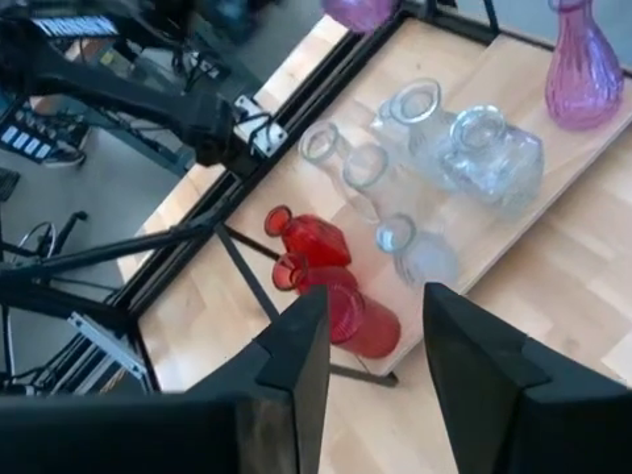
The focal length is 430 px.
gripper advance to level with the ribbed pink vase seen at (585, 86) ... 32.6 cm.
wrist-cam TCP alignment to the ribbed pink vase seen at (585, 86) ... 22.7 cm to the right; 4.7 cm up.
